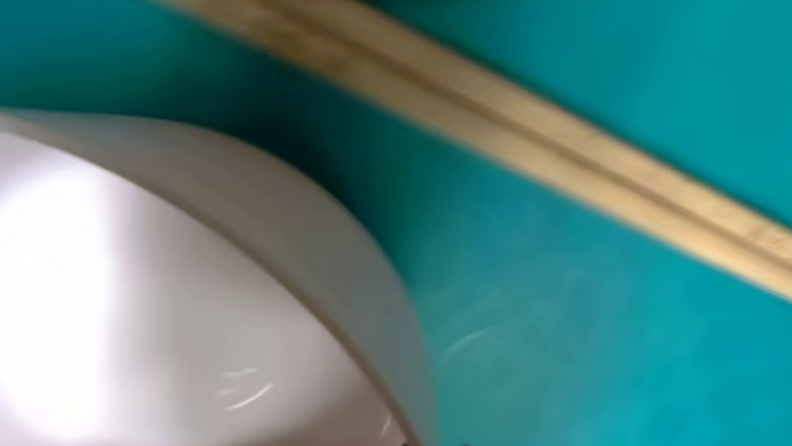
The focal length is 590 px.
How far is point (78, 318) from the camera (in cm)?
12.4
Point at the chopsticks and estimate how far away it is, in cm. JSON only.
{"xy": [587, 145], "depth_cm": 12.2}
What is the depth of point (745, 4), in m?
0.113
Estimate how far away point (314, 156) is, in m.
0.120
